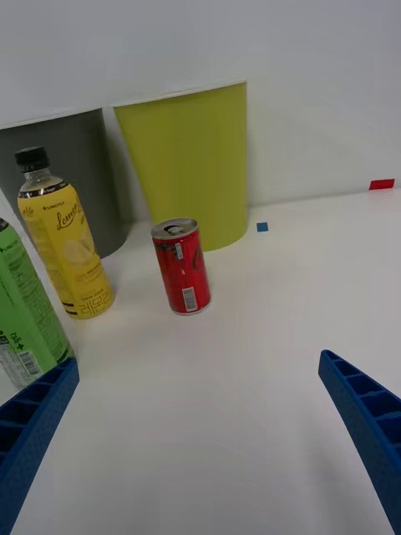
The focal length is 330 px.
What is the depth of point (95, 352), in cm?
36.1
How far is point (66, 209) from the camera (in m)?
0.36
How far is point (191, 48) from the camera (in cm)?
53.2
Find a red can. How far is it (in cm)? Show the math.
Location: (181, 266)
Endpoints: (172, 219), (190, 313)
Span in the image = √((190 - 172)² + (313 - 219)²) = 96 px
Actual span ≈ 11.3 cm
Depth = focal length × actual span / span in the image = 330 × 11.3 / 96 = 38.8 cm
